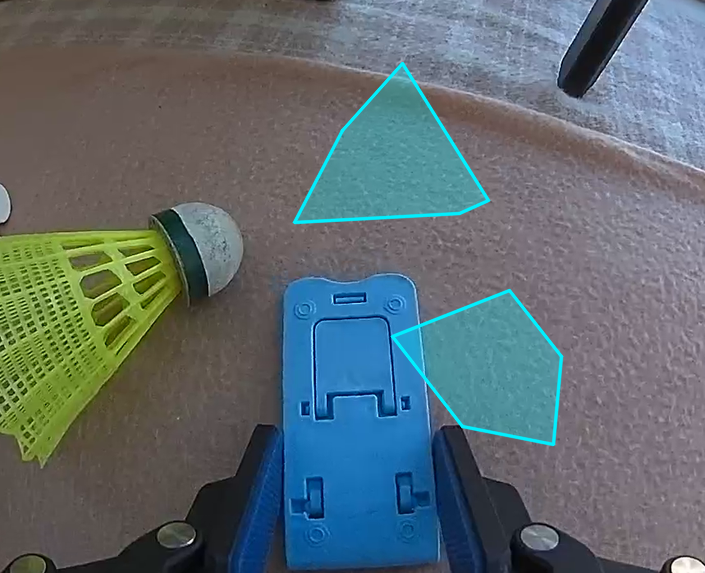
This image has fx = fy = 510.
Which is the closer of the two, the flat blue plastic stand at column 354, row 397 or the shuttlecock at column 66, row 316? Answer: The shuttlecock.
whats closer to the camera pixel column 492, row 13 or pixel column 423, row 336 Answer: Pixel column 423, row 336.
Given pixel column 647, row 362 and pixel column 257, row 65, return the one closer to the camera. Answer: Pixel column 647, row 362.
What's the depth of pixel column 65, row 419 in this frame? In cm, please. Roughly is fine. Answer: ~11 centimetres.
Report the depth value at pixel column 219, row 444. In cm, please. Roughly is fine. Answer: ~13 centimetres.
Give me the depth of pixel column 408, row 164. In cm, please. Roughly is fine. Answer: ~16 centimetres.
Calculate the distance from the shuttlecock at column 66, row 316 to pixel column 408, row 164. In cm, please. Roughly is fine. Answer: ~11 centimetres.
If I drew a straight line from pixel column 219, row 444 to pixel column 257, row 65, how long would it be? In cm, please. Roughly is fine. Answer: ~14 centimetres.
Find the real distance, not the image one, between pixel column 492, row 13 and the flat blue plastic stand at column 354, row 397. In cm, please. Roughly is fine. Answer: ~19 centimetres.
